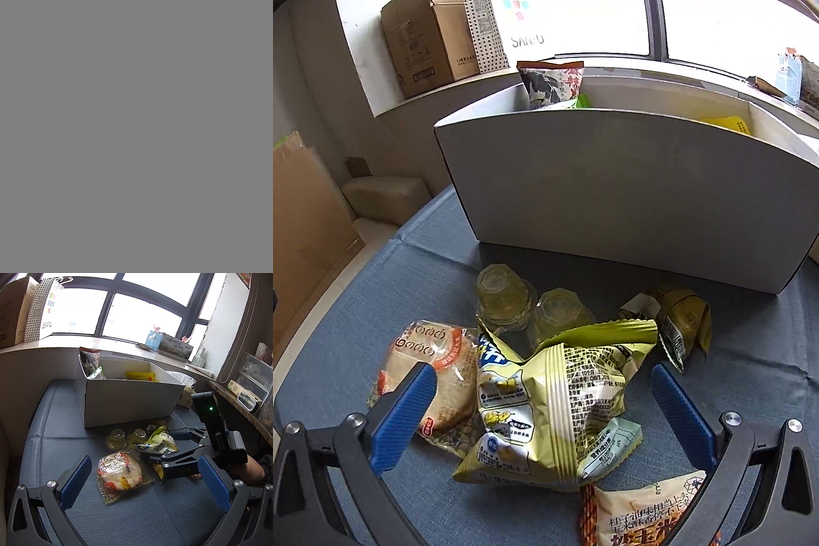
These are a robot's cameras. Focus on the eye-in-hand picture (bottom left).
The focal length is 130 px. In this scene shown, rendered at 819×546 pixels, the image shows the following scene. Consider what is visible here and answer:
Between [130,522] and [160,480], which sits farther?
[160,480]

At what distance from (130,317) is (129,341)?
0.227 metres

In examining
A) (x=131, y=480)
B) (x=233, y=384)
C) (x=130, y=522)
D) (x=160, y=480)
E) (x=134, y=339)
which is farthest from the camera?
(x=134, y=339)

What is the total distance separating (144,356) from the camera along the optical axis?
0.562m

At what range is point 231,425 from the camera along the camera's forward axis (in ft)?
3.526

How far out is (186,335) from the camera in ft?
3.331

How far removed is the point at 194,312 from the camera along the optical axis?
868 millimetres

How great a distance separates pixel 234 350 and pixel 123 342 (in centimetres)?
80.4

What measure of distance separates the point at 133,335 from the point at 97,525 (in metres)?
1.169

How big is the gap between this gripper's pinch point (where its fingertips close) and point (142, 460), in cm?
12.4

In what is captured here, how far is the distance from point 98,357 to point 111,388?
180 mm

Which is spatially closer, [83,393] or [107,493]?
[107,493]

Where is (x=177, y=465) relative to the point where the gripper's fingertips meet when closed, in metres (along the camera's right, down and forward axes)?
(0.045, 0.030, 0.026)

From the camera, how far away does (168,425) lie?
384 mm

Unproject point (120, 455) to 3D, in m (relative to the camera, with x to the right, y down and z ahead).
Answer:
(-0.031, 0.084, 0.228)

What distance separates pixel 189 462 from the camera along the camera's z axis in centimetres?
15.1

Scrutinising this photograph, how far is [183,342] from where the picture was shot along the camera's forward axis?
84.2 cm

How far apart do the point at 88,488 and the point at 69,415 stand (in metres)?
0.193

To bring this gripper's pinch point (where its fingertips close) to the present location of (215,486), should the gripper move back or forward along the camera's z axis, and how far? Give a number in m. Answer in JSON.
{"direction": "back", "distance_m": 0.061}

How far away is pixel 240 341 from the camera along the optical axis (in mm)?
570

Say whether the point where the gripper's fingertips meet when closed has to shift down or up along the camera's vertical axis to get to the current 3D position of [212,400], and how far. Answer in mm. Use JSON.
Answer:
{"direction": "up", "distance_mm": 57}

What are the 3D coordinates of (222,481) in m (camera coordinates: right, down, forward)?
(0.057, 0.047, 0.062)

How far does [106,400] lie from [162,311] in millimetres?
1085

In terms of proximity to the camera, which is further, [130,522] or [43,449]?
[43,449]

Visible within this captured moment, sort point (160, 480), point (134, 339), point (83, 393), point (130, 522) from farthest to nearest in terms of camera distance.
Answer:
point (134, 339) → point (83, 393) → point (160, 480) → point (130, 522)

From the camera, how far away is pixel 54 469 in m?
0.178

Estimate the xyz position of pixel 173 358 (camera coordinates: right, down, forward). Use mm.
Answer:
(269, -396, 901)
